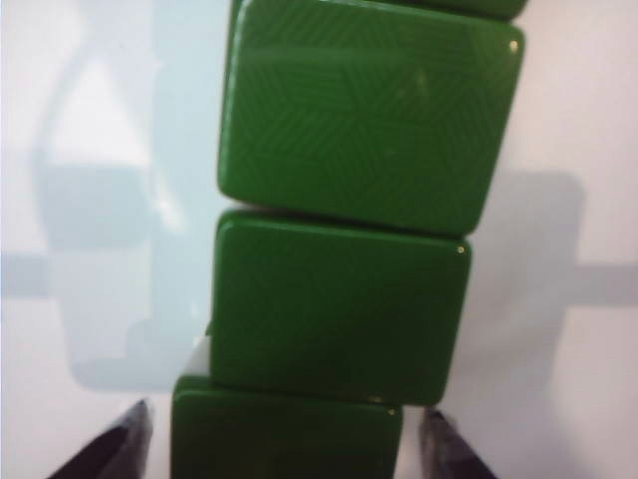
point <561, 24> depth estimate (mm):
107
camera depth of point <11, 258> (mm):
127
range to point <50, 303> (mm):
130
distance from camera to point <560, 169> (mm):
116
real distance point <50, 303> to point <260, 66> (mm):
103
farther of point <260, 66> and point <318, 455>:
point <318, 455>
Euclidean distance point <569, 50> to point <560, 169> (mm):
28
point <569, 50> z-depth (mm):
108
